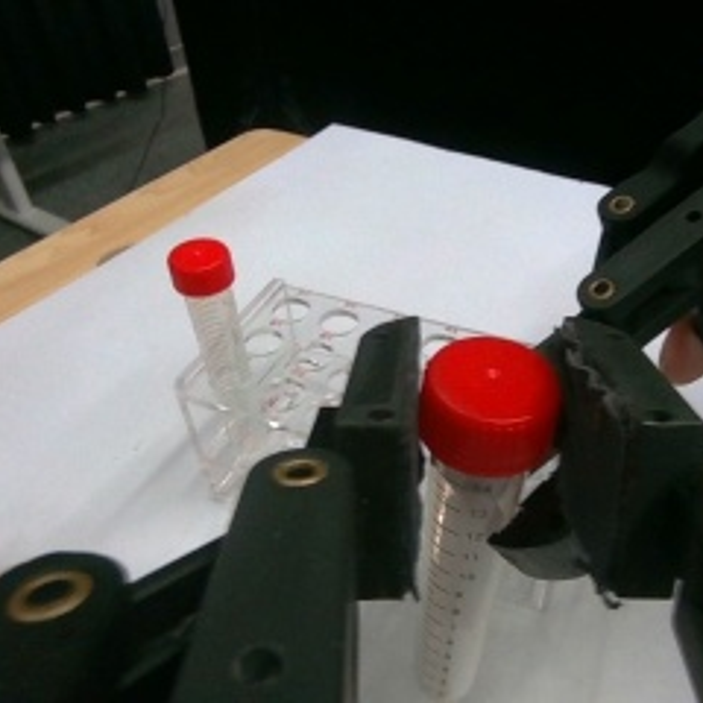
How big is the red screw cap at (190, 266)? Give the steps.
Real span ≈ 2.0 cm
Edge pixels: (168, 266), (229, 266)
Apparent span = 229 - 168 = 61 px
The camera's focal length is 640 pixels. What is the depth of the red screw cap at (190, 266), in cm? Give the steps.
Distance from the camera = focal length × real span / apparent span = 640 × 2.0 / 61 = 21.0 cm
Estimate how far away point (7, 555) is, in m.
0.27
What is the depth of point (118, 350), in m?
0.37
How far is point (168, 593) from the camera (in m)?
0.06
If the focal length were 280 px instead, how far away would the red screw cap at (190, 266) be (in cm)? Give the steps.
Distance from the camera = focal length × real span / apparent span = 280 × 2.0 / 61 = 9.2 cm
